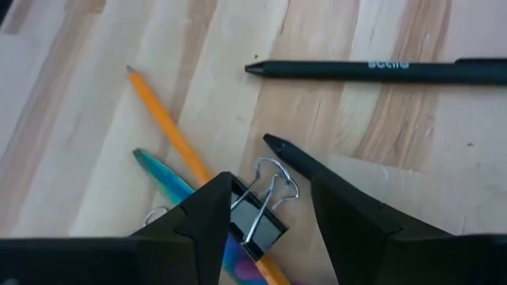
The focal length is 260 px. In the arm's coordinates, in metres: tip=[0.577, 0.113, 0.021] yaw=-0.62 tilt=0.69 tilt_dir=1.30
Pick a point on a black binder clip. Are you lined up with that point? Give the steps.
Black binder clip: pixel (257, 224)
Where the gripper would land if it went straight down: (284, 192)
Gap right in the image ≈ -0.013 m
Gap up in the image ≈ -0.015 m
Image right, in the arm's axes = (cos(yaw), sin(yaw)) = (cos(-0.62), sin(-0.62)) = (0.814, -0.581)
Image up, in the arm's axes = (-sin(yaw), cos(yaw)) = (0.581, 0.814)
Move = gap right · image right + gap up · image up = -0.013 · (0.814, -0.581) + (-0.015) · (0.581, 0.814) = (-0.019, -0.005) m
Goal = tip + move = (0.577, 0.113) + (-0.019, -0.005) = (0.558, 0.108) m
Distance to move = √((-0.019)² + (-0.005)²) = 0.01965 m
Lined up (within 0.02 m)? 0.01965 < 0.02, so yes
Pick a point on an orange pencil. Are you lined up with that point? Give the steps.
Orange pencil: pixel (168, 134)
Where the gripper would land if it went straight down: (284, 192)
Gap right in the image ≈ -0.065 m
Gap up in the image ≈ 0.033 m
Image right, in the arm's axes = (cos(yaw), sin(yaw)) = (cos(-0.62), sin(-0.62)) = (0.814, -0.581)
Image up, in the arm's axes = (-sin(yaw), cos(yaw)) = (0.581, 0.814)
Move = gap right · image right + gap up · image up = -0.065 · (0.814, -0.581) + 0.033 · (0.581, 0.814) = (-0.034, 0.065) m
Goal = tip + move = (0.577, 0.113) + (-0.034, 0.065) = (0.543, 0.178) m
Distance to move = √((-0.034)² + 0.065²) = 0.073 m
Lined up (within 0.02 m)? 0.073 ≥ 0.02, so no
